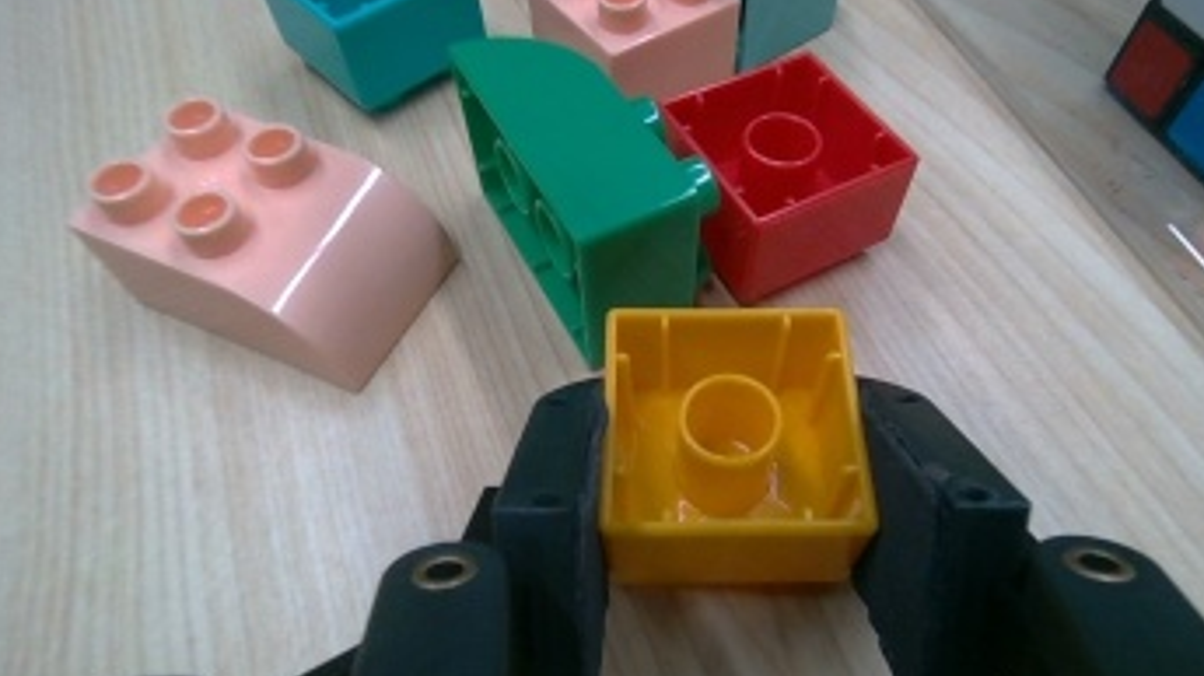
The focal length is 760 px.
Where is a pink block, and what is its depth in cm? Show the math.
Pixel: (264, 236)
Opposite edges: (224, 334), (305, 141)
Size in the image = sqrt((305 - 224)**2 + (334 - 141)**2) = 209 px
True size ~ 3.4 cm
Depth = focal length * true size / size in the image = 760 * 3.4 / 209 = 12.4 cm
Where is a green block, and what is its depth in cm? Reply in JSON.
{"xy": [579, 183], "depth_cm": 9.2}
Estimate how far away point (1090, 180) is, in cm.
15.2
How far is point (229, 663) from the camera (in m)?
0.10
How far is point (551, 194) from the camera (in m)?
0.09
